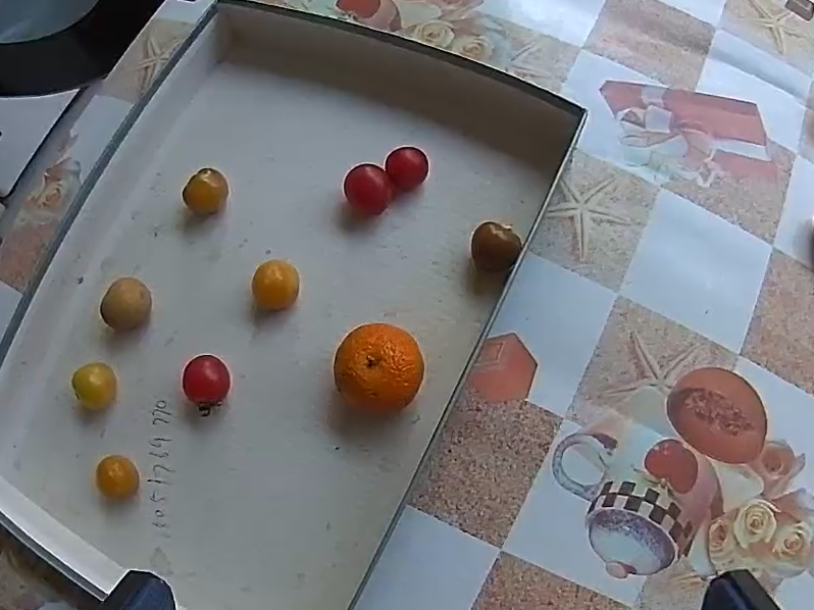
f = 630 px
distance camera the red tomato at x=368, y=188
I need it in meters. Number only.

0.268

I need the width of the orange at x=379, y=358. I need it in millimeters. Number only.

36

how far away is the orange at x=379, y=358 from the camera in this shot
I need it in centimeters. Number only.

24.6

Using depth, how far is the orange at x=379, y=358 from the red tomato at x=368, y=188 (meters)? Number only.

0.081

